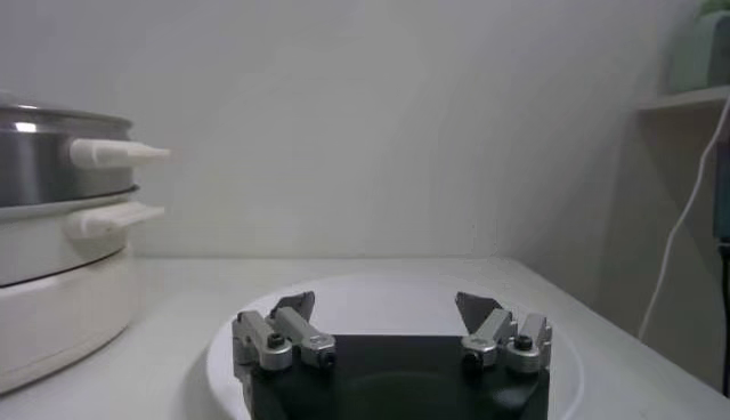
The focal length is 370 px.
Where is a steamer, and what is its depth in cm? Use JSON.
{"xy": [62, 251], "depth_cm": 31.5}
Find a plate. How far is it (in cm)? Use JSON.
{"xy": [388, 308], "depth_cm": 44.6}
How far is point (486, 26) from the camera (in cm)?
63.1
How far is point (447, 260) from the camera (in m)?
0.68
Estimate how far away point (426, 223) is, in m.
0.69
